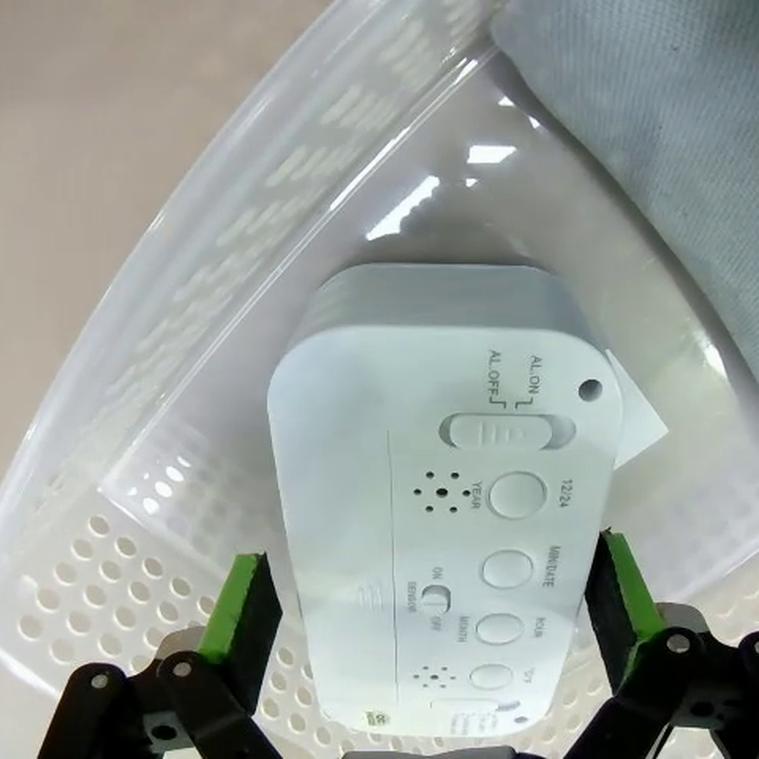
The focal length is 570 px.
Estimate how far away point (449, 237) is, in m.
0.140
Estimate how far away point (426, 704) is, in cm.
13.8
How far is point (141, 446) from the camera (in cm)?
17.4
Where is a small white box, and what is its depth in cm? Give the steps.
Pixel: (448, 524)
Edges: (280, 500), (604, 500)
Apparent size = 604 - 280 = 324 px
True size ≈ 6.6 cm
Depth = focal length × true size / apparent size = 570 × 6.6 / 324 = 11.6 cm
